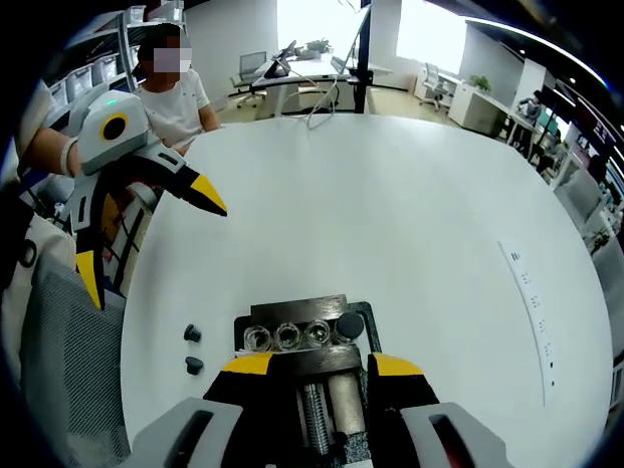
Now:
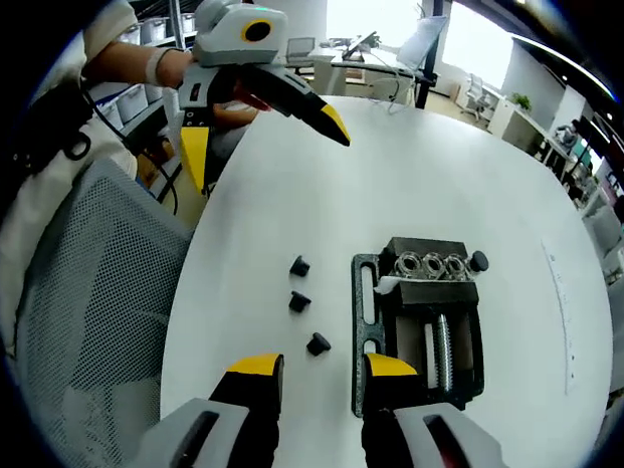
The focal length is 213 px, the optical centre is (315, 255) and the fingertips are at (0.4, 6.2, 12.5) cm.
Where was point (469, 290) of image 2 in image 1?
[341, 356]
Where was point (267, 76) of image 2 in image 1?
[144, 161]
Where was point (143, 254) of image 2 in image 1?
[93, 328]
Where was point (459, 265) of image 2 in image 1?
[326, 330]
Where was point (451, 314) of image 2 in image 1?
[322, 382]
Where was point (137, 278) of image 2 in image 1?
[92, 348]
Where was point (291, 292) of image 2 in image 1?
[187, 359]
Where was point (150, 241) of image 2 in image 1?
[95, 316]
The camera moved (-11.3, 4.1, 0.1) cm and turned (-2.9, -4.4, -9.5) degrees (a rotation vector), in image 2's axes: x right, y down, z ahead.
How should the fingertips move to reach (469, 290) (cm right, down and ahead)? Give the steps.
Match in image 1: (341, 356)
Lens distortion: too large to triangulate
Depth by eye ≈ 14.7 cm
Right of the camera ≈ 13.3 cm
Down from the camera ≈ 3.1 cm
From the fingertips = (right, down, depth) - fingertips = (13.3, 3.1, 14.7) - (0.4, 6.2, 12.5) = (12.9, -3.1, 2.2) cm
Between the fingers? no
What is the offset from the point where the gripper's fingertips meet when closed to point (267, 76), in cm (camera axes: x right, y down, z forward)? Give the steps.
Match in image 1: (144, 161)
Lens distortion: too large to triangulate
Depth by eye ≈ 15.3 cm
Right of the camera ≈ -4.7 cm
Down from the camera ≈ -17.8 cm
From the fingertips = (right, down, depth) - fingertips = (-4.7, -17.8, 15.3) - (0.4, 6.2, 12.5) = (-5.1, -24.0, 2.8) cm
Between the fingers? no
